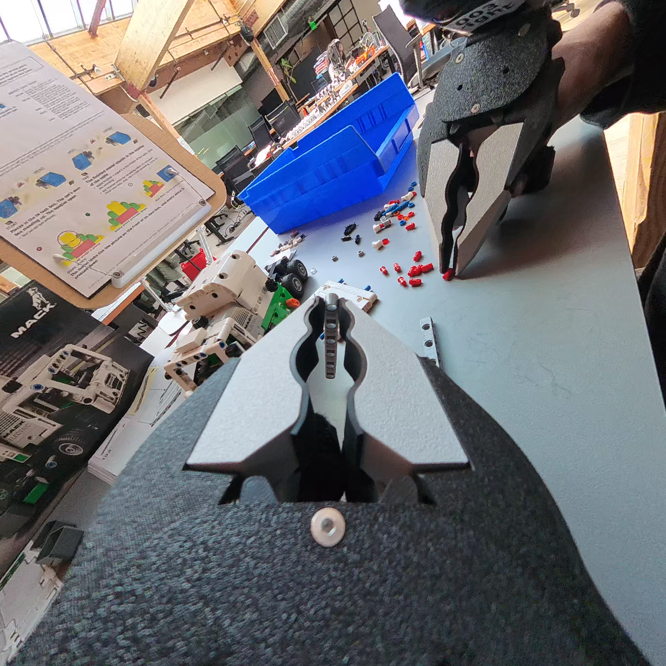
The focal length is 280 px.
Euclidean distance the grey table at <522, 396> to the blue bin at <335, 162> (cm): 40.8
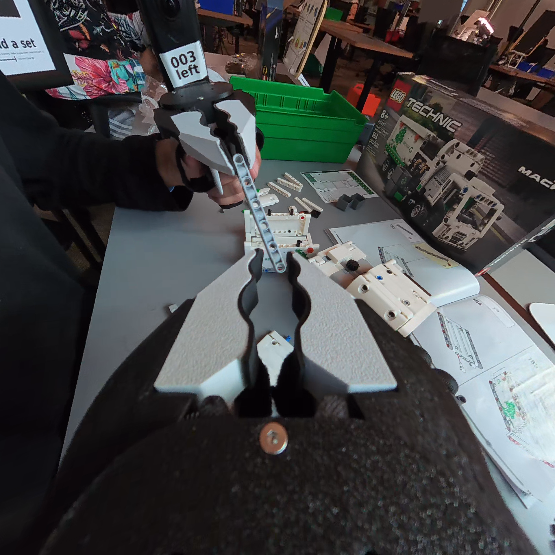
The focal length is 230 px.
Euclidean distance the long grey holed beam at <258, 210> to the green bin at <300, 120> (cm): 42.7
